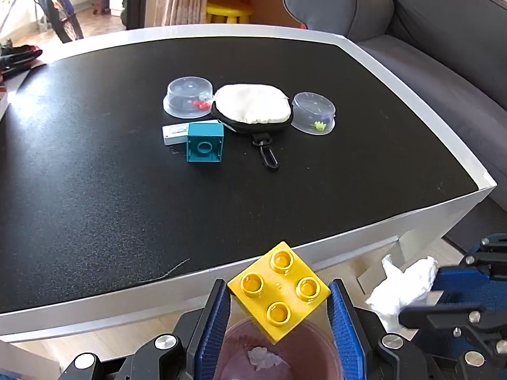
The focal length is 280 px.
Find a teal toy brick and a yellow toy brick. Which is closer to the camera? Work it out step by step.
Teal toy brick: pixel (205, 137), depth: about 22.2 cm
Yellow toy brick: pixel (279, 290), depth: about 10.9 cm
Depths: 10.9 < 22.2
Closer: yellow toy brick
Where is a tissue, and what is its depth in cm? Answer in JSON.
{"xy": [411, 286], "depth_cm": 15.7}
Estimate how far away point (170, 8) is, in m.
0.997
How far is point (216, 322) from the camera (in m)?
0.093
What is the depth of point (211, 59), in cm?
37.1
